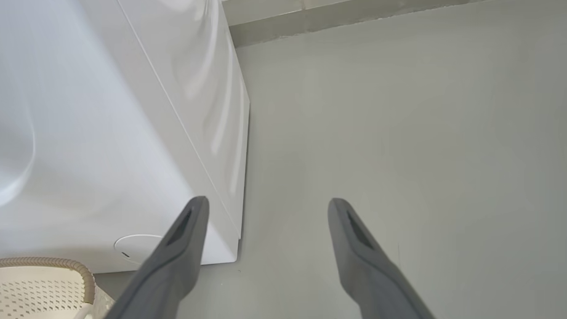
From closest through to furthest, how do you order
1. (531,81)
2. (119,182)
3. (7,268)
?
1. (119,182)
2. (7,268)
3. (531,81)

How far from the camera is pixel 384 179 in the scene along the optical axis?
522 mm

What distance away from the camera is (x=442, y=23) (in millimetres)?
812

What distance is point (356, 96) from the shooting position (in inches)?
26.74

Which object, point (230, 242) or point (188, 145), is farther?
point (230, 242)

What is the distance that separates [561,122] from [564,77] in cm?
14.0

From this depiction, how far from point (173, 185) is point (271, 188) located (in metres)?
0.262

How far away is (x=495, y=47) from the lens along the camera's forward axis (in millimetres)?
704

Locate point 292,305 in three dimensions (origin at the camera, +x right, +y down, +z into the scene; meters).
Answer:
(0.012, 0.196, 0.409)

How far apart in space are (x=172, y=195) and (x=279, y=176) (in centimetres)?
27.1

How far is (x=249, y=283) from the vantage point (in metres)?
0.439

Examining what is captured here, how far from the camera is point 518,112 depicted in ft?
1.861

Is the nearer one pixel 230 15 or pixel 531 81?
pixel 531 81

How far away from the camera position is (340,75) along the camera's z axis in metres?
0.745

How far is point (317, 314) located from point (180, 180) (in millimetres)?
251

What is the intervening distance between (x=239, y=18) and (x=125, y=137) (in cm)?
76.7

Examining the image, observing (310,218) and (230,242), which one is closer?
(230,242)

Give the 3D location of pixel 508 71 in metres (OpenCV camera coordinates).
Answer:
(0.461, -0.180, 0.644)

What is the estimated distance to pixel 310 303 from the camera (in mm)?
407

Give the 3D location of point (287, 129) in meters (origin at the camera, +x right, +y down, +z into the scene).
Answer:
(0.009, -0.065, 0.649)

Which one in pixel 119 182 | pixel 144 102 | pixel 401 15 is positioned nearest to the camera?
pixel 144 102

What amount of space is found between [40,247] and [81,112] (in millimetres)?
302

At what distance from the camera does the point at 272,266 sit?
0.451 metres
